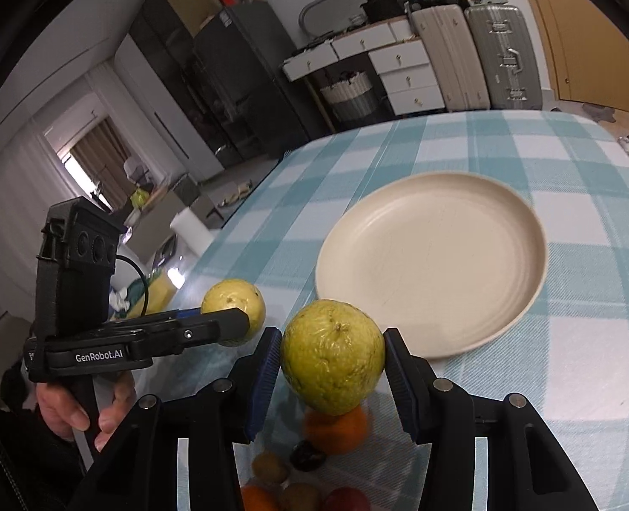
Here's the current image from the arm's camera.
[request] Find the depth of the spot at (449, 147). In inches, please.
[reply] 12.6 inches.
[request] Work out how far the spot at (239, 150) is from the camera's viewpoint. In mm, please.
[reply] 2537 millimetres.
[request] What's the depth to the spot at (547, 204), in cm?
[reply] 17.7 centimetres.
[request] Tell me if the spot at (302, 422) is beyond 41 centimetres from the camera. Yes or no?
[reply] No.
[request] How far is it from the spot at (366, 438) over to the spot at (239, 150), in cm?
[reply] 282.4 centimetres.
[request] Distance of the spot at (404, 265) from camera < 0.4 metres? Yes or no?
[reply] Yes.
